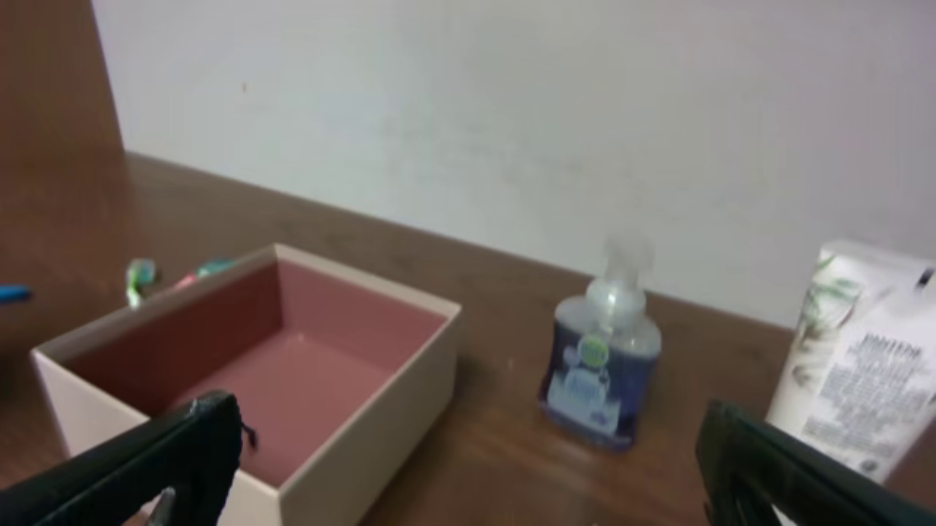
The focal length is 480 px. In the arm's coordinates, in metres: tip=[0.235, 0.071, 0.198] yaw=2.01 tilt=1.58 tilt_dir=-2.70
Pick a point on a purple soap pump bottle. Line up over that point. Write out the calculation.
Purple soap pump bottle: at (606, 341)
Going straight down, the gripper lands: below the picture
Offset right in the picture ≈ 0.104 m
Offset up in the picture ≈ 0.212 m
Picture right, in the arm's axes = (cos(yaw), sin(yaw)) = (cos(2.01), sin(2.01)) = (-0.425, 0.905)
Picture up, in the arm's axes = (-sin(yaw), cos(yaw)) = (-0.905, -0.425)
Move = offset right × picture right + offset up × picture up = 0.104 × (-0.425, 0.905) + 0.212 × (-0.905, -0.425) = (-0.236, 0.004) m
Target = tip + move = (0.235, 0.071) + (-0.236, 0.004) = (-0.001, 0.075) m
Distance to move = √((-0.236)² + 0.004²) = 0.236 m
Lined up before moving (within 0.02 m)? 0.236 ≥ 0.02, so no
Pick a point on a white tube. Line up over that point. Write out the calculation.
White tube: at (853, 403)
Going straight down, the gripper lands: below the picture
Offset right in the picture ≈ 0.192 m
Offset up in the picture ≈ 0.110 m
Picture right, in the arm's axes = (cos(yaw), sin(yaw)) = (cos(2.01), sin(2.01)) = (-0.425, 0.905)
Picture up, in the arm's axes = (-sin(yaw), cos(yaw)) = (-0.905, -0.425)
Move = offset right × picture right + offset up × picture up = 0.192 × (-0.425, 0.905) + 0.110 × (-0.905, -0.425) = (-0.181, 0.127) m
Target = tip + move = (0.235, 0.071) + (-0.181, 0.127) = (0.054, 0.198) m
Distance to move = √((-0.181)² + 0.127²) = 0.221 m
Lined up before moving (within 0.02 m)? 0.221 ≥ 0.02, so no
